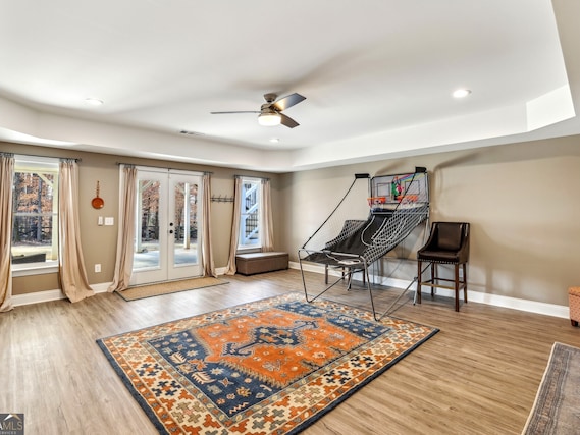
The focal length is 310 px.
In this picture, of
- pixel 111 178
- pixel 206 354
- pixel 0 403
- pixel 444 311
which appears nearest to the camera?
pixel 0 403

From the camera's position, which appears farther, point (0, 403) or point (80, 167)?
point (80, 167)

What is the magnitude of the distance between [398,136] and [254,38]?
3.32m

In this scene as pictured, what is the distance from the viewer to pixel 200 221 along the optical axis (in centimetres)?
630

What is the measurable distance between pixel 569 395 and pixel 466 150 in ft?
11.7

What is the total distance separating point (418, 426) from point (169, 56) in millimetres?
3350

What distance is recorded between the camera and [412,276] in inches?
214

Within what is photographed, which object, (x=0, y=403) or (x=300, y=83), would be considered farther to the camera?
(x=300, y=83)

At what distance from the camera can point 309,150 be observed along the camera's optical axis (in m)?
6.40

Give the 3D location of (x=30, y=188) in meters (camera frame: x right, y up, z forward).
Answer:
(-3.93, 0.43, 4.57)

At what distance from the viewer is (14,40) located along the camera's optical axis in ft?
7.69

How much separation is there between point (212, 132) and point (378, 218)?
3.29 m

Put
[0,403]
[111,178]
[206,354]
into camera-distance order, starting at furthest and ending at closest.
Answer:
[111,178] > [206,354] > [0,403]

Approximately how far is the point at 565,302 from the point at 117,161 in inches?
275

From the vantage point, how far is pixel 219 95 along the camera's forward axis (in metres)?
3.49

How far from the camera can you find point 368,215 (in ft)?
19.6

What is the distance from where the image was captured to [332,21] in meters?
2.17

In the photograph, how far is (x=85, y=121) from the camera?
440 cm

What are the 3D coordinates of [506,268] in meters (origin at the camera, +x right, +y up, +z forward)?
(3.11, -0.73, 4.47)

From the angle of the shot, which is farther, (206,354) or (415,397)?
(206,354)

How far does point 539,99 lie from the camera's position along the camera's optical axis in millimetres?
3583

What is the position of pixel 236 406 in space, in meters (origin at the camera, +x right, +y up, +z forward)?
(-0.37, -1.31, 2.11)

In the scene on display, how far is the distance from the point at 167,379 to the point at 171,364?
249mm
